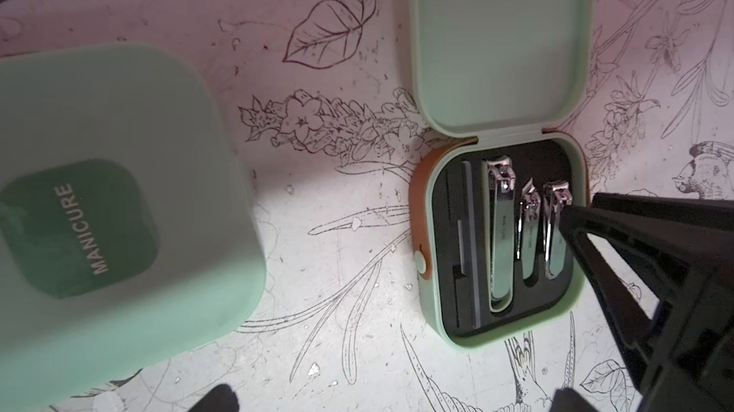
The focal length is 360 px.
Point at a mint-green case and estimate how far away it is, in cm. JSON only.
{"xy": [87, 261], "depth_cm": 12.3}
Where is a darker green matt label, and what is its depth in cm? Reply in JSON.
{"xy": [73, 218], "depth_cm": 12.0}
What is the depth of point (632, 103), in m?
0.244
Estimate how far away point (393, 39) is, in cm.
17.9
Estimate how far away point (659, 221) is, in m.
0.152
